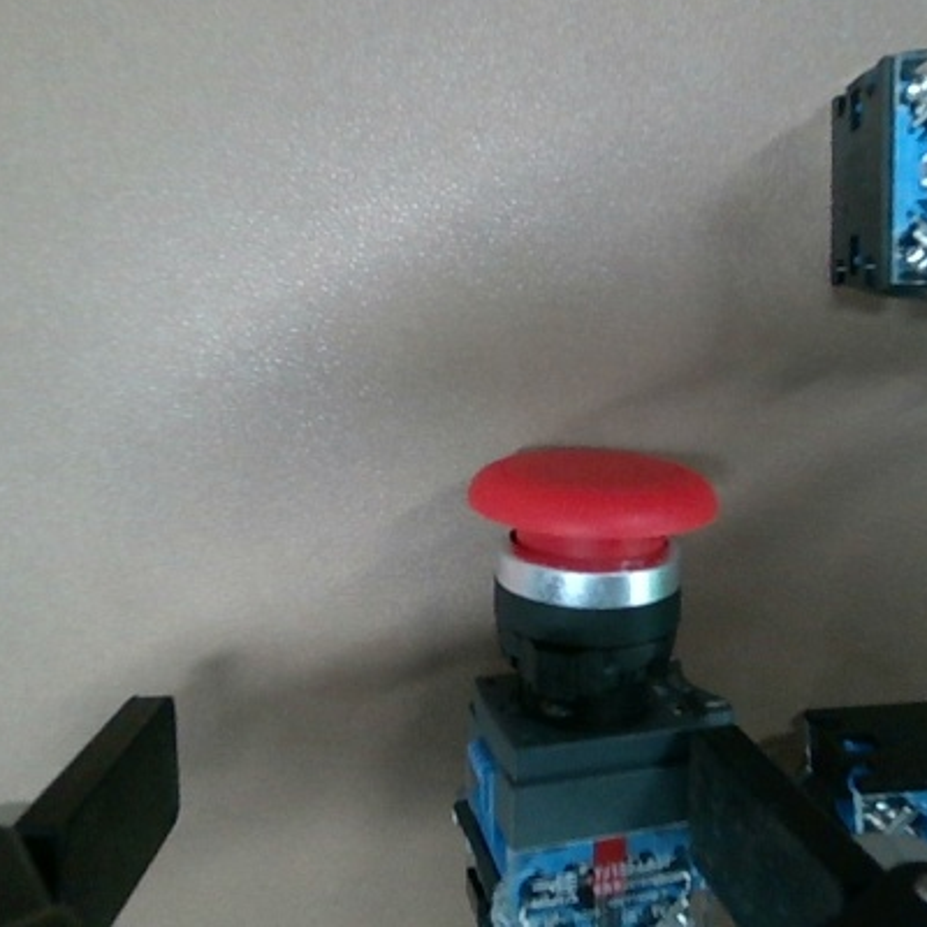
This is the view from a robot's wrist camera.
[request] Point to a red-capped button, then give the depth in centimetres.
[reply] x=589, y=603, 13.3 centimetres
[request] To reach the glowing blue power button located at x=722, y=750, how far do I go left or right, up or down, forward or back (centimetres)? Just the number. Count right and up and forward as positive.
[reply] No glowing blue power button in view.
